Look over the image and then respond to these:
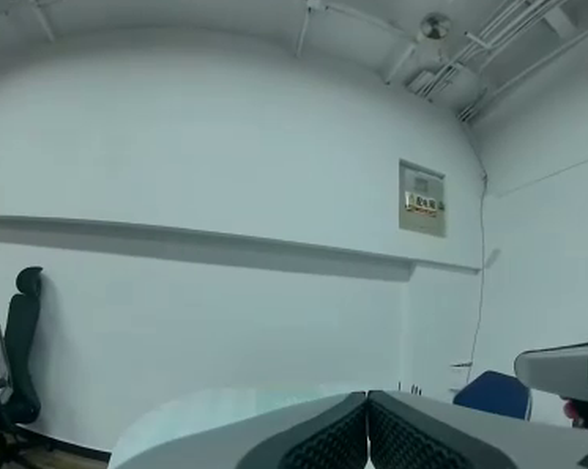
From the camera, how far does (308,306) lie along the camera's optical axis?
1.379 metres

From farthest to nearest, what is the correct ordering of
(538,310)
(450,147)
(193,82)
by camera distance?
(450,147) → (193,82) → (538,310)

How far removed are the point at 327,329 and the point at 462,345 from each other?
3.517 feet

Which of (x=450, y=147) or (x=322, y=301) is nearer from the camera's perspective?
(x=322, y=301)

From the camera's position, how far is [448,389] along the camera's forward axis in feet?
4.058

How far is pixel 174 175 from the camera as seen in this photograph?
1.314m

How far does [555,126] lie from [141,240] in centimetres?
282.4

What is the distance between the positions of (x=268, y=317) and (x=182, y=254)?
1.990 ft

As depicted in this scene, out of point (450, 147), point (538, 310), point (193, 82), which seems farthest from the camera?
point (450, 147)

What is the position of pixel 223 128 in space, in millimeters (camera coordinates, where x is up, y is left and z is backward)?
(627, 430, -1425)

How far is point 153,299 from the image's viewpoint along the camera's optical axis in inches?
50.15

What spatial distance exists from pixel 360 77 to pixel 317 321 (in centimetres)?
185.0

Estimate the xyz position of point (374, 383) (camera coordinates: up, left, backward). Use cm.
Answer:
(-97.3, -48.8, -129.1)

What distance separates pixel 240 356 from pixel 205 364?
0.200 m

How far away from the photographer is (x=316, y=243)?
4.361 ft

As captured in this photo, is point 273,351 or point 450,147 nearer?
point 273,351

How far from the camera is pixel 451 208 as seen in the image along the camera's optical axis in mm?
1566

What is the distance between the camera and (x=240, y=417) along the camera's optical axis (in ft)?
2.050

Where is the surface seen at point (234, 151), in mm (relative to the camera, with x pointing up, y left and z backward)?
(471, 348, -1397)

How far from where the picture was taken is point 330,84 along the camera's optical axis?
1649 millimetres

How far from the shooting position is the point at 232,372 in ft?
4.005

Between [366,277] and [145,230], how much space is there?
1.366 metres

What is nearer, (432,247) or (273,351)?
(273,351)
